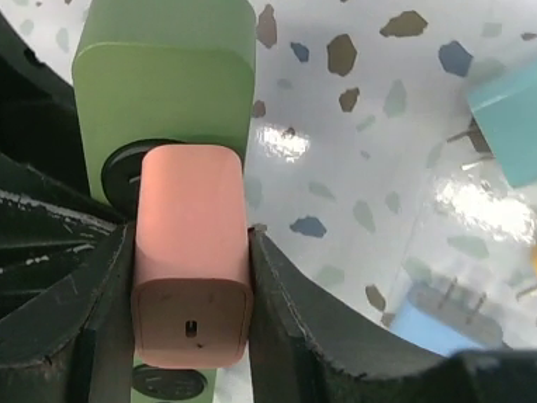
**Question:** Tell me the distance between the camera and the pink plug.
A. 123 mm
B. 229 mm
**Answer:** A

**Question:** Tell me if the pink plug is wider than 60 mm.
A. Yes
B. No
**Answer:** B

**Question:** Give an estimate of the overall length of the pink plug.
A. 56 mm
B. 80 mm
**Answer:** A

